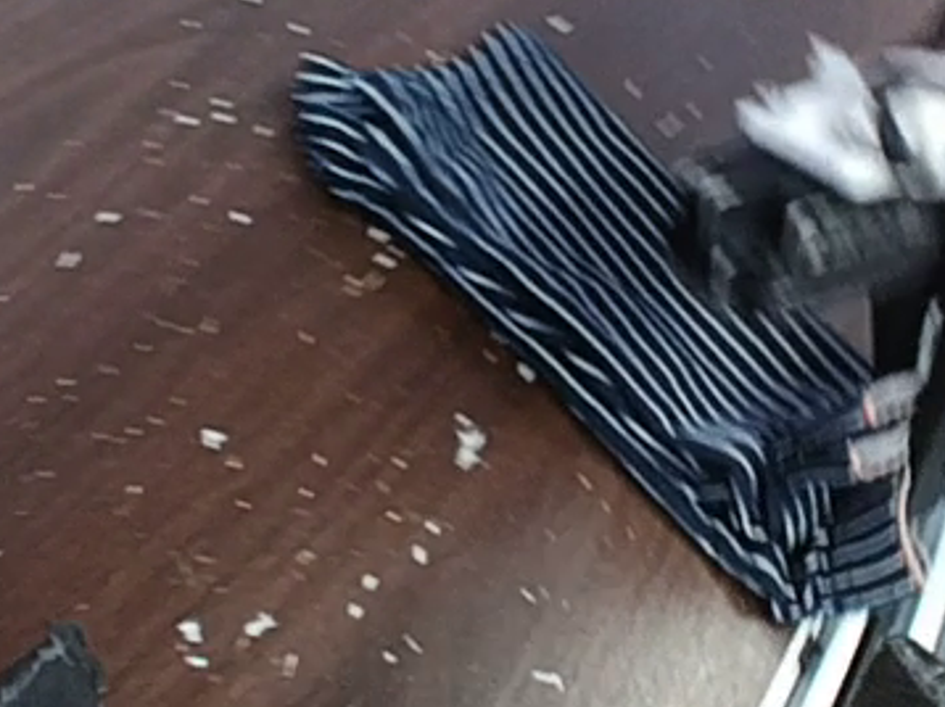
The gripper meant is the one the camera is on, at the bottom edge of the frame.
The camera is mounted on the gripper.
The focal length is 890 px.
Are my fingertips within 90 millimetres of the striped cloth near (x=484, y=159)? nope
